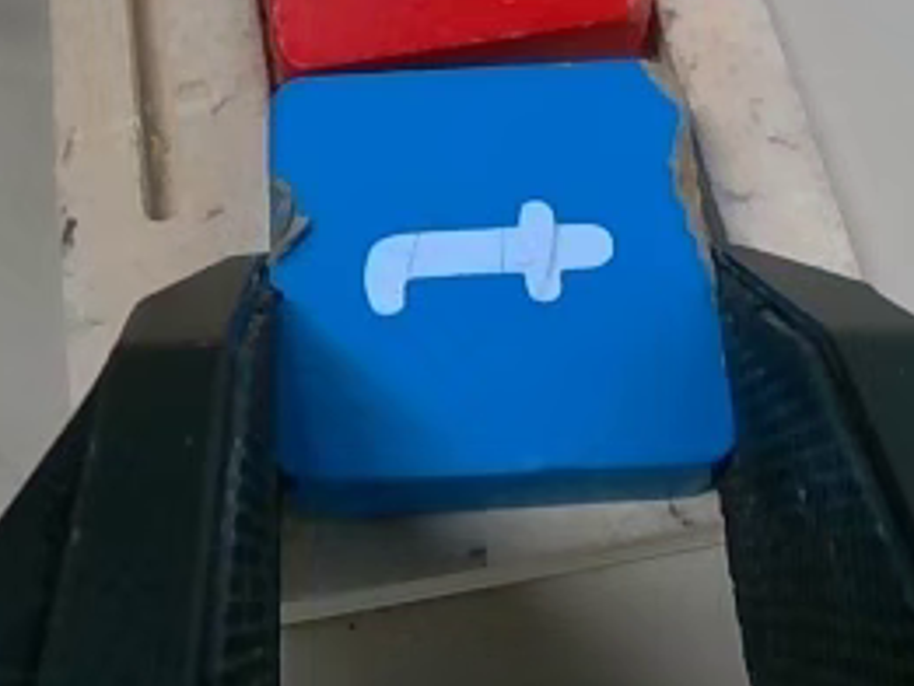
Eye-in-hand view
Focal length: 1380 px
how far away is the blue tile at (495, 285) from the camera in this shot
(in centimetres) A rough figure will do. 9 centimetres
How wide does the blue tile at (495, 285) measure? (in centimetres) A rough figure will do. 3 centimetres
